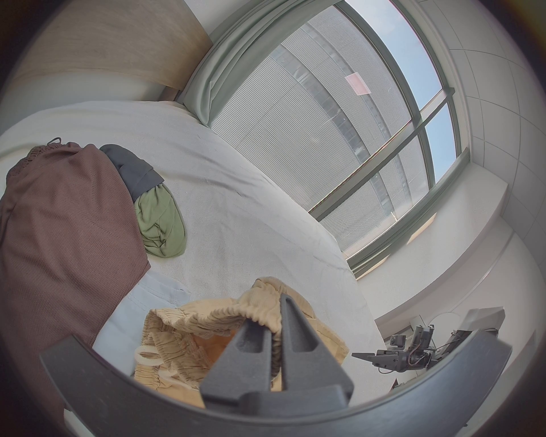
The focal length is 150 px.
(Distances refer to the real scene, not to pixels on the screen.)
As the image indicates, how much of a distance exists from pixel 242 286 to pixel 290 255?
0.953 ft

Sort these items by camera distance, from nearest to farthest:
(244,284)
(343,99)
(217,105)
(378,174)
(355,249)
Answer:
(244,284) → (217,105) → (343,99) → (378,174) → (355,249)

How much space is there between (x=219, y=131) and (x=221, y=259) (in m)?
1.10

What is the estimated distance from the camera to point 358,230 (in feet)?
5.64

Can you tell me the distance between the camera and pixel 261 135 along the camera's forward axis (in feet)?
3.60

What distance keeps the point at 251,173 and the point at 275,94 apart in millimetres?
686

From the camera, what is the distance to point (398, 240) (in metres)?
1.60

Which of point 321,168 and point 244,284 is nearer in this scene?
point 244,284

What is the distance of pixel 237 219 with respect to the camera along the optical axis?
454 mm

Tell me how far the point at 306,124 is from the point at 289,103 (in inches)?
8.75

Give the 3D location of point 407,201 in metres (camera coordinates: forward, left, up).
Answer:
(1.556, -1.815, 0.233)

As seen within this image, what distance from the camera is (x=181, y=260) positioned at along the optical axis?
23.7 centimetres

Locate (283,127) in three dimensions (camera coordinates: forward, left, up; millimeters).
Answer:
(1085, -88, 743)

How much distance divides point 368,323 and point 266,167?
139.3 centimetres

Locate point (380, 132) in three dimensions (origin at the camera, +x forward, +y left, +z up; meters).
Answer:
(1.145, -1.079, 0.862)

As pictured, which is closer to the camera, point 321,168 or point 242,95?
point 242,95

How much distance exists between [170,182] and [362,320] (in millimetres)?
1047

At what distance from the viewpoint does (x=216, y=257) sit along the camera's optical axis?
0.30 m

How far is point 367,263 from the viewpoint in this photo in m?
1.77

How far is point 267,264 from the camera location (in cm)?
41.4

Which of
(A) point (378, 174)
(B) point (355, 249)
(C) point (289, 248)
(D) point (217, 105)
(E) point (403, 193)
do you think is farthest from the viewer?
(B) point (355, 249)

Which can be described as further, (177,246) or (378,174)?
(378,174)

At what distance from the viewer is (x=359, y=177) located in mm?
1302
